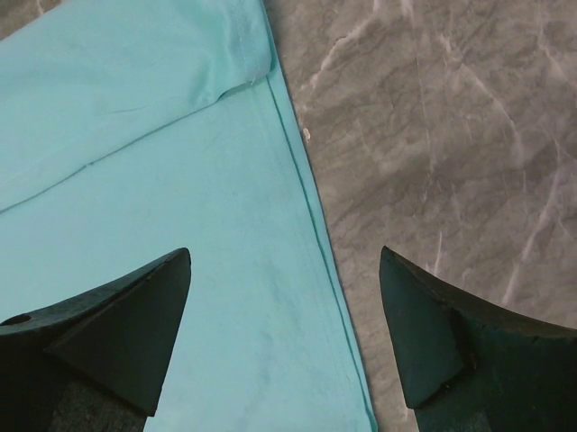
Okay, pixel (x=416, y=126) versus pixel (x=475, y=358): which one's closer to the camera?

pixel (x=475, y=358)

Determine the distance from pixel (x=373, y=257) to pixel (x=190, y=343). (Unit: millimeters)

150 mm

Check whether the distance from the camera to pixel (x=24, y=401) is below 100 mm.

yes

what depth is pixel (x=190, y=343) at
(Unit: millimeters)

263 mm

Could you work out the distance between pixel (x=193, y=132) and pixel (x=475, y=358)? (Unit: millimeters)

210 mm

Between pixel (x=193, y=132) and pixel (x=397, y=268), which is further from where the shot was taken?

pixel (x=193, y=132)

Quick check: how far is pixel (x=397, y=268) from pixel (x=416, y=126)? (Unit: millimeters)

112 mm

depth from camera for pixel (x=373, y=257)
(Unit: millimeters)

222 mm

